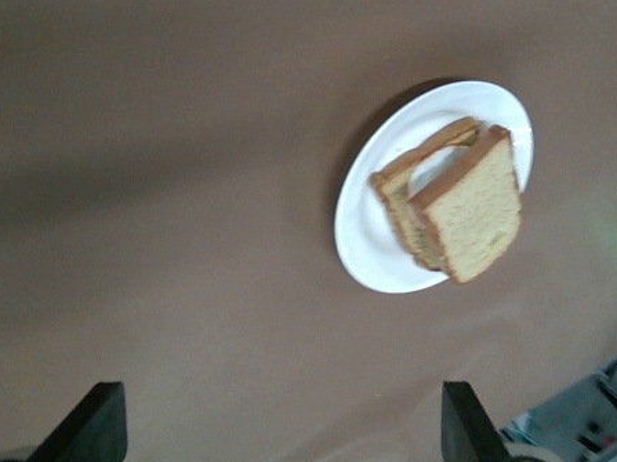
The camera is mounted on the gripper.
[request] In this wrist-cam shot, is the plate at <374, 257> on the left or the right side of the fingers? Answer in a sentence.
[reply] Relative to the end effector, the plate at <374, 257> falls on the right.
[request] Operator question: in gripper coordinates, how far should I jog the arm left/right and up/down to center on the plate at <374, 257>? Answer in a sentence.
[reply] To center the plate at <374, 257> on the tool axis, the gripper moves 6.4 centimetres to the right and 3.4 centimetres down.
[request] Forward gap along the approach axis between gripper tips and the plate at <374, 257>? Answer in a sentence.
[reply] The forward distance from the fingertips along the approach axis to the plate at <374, 257> is 35.7 centimetres.
